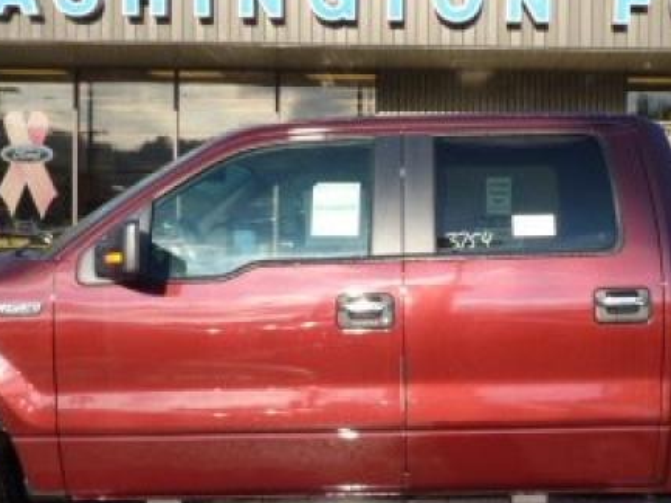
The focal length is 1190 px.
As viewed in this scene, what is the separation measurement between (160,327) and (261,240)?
50 cm

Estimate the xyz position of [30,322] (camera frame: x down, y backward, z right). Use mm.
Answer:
(267, -4574, -1129)

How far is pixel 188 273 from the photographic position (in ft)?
15.1

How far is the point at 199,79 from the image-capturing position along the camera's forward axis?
59.3ft

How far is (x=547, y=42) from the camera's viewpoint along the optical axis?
600 inches

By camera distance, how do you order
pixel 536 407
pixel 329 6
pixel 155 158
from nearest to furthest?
pixel 536 407, pixel 329 6, pixel 155 158

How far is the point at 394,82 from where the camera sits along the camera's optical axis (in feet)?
58.8

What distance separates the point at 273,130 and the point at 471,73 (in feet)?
43.5

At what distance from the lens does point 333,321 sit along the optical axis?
4.46 meters

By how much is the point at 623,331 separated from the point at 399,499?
3.54ft

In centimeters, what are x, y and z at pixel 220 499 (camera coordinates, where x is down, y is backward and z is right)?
(95, -461, -43)

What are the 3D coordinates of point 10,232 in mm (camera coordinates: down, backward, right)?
(-275, -18590, -4875)

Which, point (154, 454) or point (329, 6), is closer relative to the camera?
point (154, 454)

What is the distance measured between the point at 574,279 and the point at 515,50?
11.4 m

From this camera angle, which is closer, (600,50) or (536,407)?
(536,407)

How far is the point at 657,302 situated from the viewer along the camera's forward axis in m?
4.42

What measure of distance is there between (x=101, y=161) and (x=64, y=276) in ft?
45.8

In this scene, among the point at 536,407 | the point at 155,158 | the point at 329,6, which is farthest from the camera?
the point at 155,158

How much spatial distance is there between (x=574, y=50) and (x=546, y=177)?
11.1m

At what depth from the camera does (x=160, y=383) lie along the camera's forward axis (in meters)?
4.53

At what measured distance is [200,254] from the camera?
4641 millimetres

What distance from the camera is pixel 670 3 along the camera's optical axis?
1497 cm

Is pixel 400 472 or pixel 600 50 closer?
pixel 400 472
